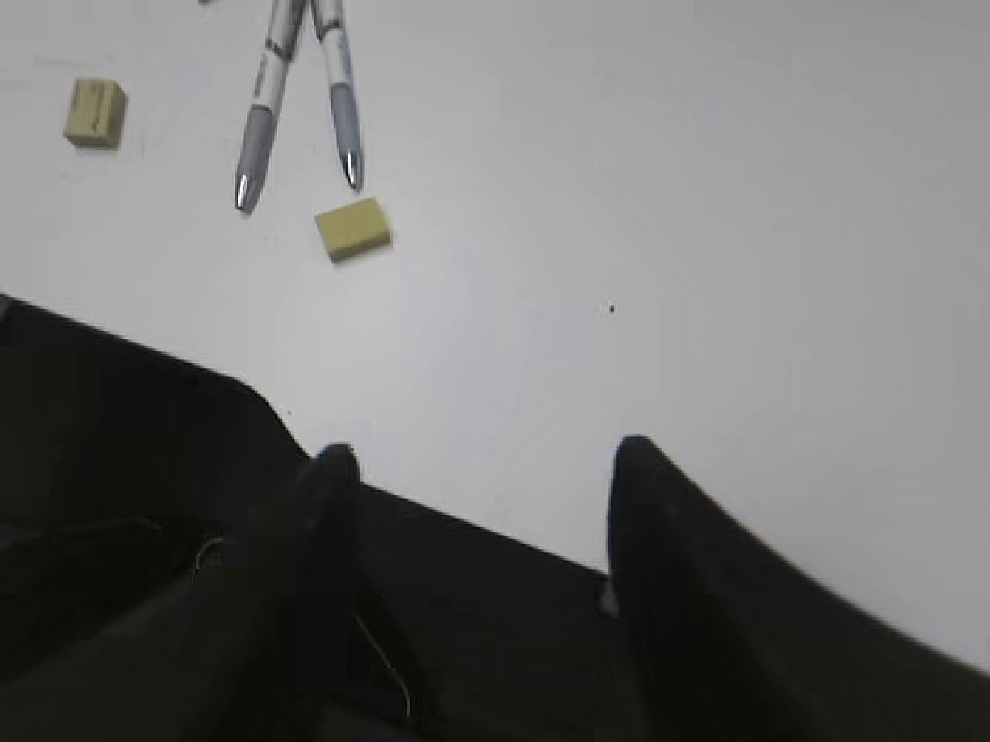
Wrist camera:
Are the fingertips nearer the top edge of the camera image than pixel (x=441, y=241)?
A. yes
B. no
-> B.
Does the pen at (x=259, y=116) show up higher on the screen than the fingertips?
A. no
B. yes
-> B.
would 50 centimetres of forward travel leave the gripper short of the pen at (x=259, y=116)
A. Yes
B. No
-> B.
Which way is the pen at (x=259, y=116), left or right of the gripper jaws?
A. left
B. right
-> A.
